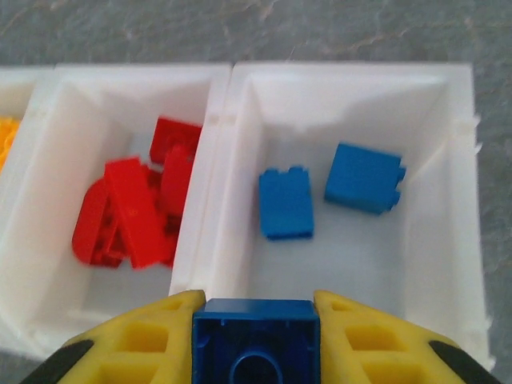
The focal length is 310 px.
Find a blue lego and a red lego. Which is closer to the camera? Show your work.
Blue lego: pixel (365, 176), depth ≈ 18.7 cm
Red lego: pixel (171, 132), depth ≈ 22.5 cm
Depths: 18.7 < 22.5
Closer to the camera: blue lego
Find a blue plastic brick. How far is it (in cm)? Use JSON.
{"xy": [248, 342], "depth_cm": 7.4}
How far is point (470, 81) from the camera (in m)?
0.15
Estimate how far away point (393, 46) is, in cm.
25.0
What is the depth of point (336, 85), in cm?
16.5
